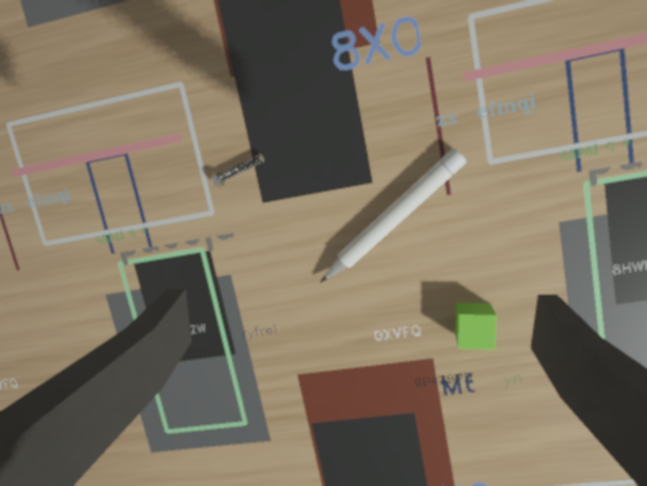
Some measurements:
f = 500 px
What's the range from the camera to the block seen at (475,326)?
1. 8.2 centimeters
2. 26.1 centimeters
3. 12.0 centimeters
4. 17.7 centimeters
2. 26.1 centimeters
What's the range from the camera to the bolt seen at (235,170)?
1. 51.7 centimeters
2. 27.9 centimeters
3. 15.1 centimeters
2. 27.9 centimeters
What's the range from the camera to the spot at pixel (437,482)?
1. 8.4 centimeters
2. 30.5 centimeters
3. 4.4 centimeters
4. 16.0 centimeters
2. 30.5 centimeters
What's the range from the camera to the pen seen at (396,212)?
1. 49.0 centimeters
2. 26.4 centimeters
2. 26.4 centimeters
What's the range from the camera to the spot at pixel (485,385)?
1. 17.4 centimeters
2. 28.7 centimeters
2. 28.7 centimeters
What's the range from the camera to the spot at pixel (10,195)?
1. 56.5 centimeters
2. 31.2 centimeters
2. 31.2 centimeters
